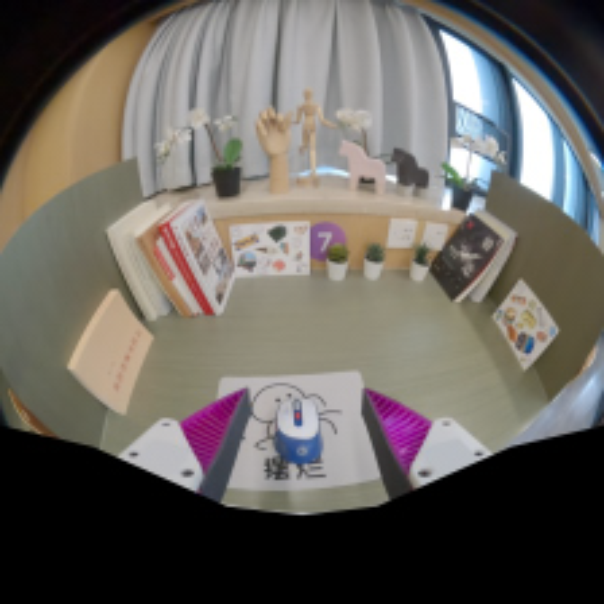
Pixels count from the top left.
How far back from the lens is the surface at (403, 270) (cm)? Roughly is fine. approximately 68 cm
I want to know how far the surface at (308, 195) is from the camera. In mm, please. approximately 572 mm
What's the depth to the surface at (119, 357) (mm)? approximately 353 mm
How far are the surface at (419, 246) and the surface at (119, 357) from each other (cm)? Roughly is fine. approximately 79 cm
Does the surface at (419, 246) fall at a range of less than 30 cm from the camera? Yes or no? no
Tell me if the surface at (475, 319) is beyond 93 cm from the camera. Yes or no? no
